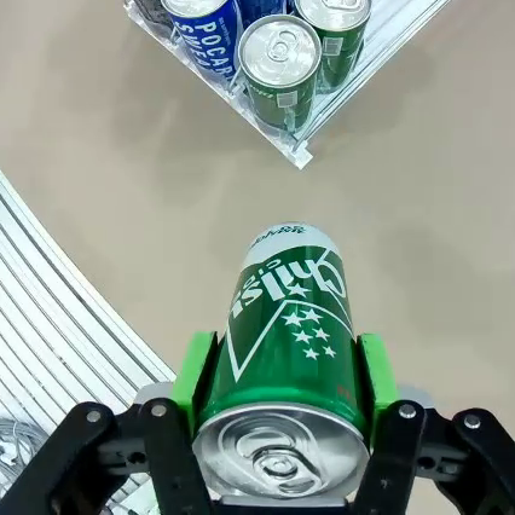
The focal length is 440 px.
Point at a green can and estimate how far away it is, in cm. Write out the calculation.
Position in the image: (281, 48)
Endpoints: (240, 65), (315, 78)
Apparent size = sqrt((315 - 240)**2 + (78 - 65)**2) = 76 px
Physical size ~ 4.8 cm
Distance from the camera = focal length * physical size / apparent size = 440 * 4.8 / 76 = 27.8 cm
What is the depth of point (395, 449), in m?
0.088
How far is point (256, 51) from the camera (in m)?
0.257
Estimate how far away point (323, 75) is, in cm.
33.9
